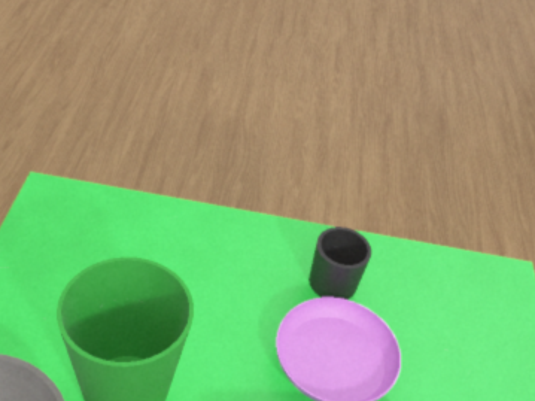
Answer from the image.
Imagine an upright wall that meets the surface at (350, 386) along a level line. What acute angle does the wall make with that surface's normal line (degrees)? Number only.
0

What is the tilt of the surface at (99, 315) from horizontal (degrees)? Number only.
82

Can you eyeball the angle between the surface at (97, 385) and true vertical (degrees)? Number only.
8

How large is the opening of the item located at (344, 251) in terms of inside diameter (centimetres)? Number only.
4.1

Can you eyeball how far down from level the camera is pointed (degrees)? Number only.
43

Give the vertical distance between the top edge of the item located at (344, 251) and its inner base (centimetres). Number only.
4.6

